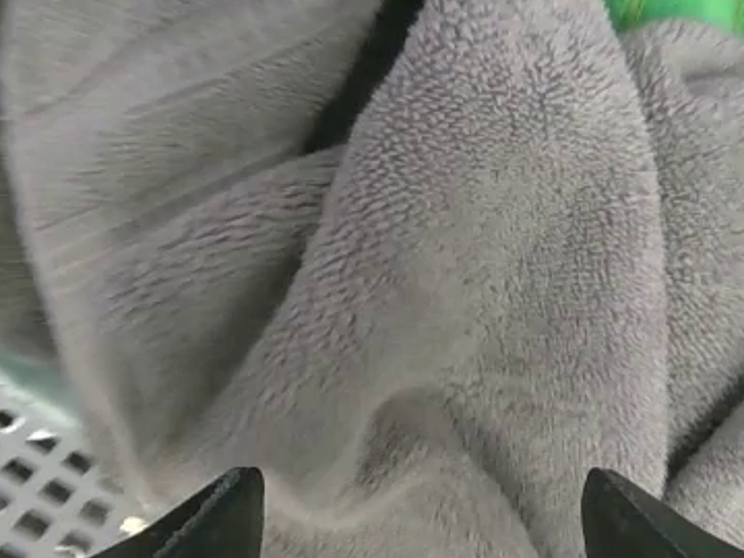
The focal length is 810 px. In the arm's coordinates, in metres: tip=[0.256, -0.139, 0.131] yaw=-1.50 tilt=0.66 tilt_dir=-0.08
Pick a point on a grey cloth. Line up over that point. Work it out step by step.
Grey cloth: at (714, 277)
Going straight down, the gripper lands at: (405, 442)
Gap right in the picture ≈ 0.066 m
Gap up in the picture ≈ 0.036 m
Picture right, in the arm's axes = (cos(yaw), sin(yaw)) = (cos(-1.50), sin(-1.50)) = (0.071, -0.997)
Picture up, in the arm's axes = (-sin(yaw), cos(yaw)) = (0.997, 0.071)
Move = gap right × picture right + gap up × picture up = 0.066 × (0.071, -0.997) + 0.036 × (0.997, 0.071) = (0.041, -0.063) m
New position = tip + move = (0.256, -0.139) + (0.041, -0.063) = (0.297, -0.202) m
Length of the move = √(0.041² + (-0.063)²) = 0.075 m
Lined up before the move (within 0.02 m)? 0.075 ≥ 0.02, so no
